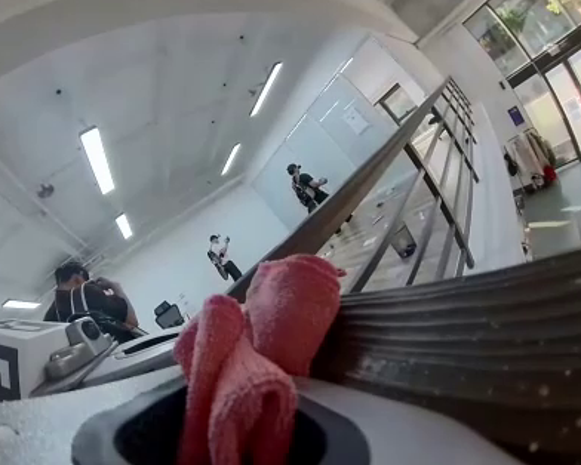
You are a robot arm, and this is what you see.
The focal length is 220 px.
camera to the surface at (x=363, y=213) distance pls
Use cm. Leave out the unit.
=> 423
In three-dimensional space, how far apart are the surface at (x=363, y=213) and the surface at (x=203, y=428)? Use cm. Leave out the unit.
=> 441
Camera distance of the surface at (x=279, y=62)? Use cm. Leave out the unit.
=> 317
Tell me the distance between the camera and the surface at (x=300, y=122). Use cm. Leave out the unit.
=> 491
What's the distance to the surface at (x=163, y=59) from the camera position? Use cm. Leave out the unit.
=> 233
